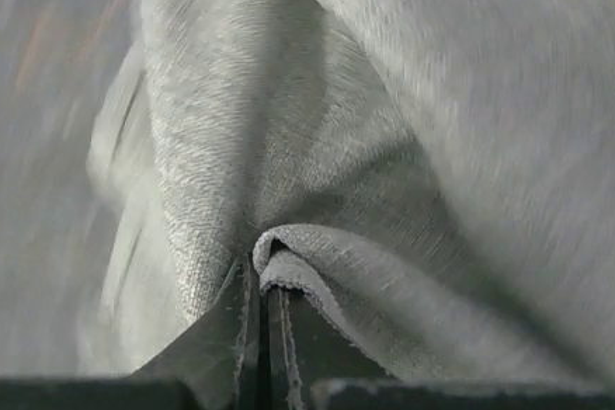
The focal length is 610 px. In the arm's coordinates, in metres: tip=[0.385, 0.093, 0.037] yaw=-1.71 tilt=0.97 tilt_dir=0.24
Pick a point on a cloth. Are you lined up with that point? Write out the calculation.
Cloth: at (497, 75)
Going straight down, the gripper lands at: (315, 257)
Gap right in the picture ≈ 0.051 m
Gap up in the picture ≈ 0.046 m
Picture right, in the arm's axes = (cos(yaw), sin(yaw)) = (cos(-1.71), sin(-1.71)) = (-0.139, -0.990)
Picture up, in the arm's axes = (-sin(yaw), cos(yaw)) = (0.990, -0.139)
Move = gap right · picture right + gap up · picture up = 0.051 · (-0.139, -0.990) + 0.046 · (0.990, -0.139) = (0.038, -0.057) m
New position = tip + move = (0.385, 0.093) + (0.038, -0.057) = (0.423, 0.036) m
Length of the move = √(0.038² + (-0.057)²) = 0.069 m
Lined up (within 0.02 m)? 0.069 ≥ 0.02, so no
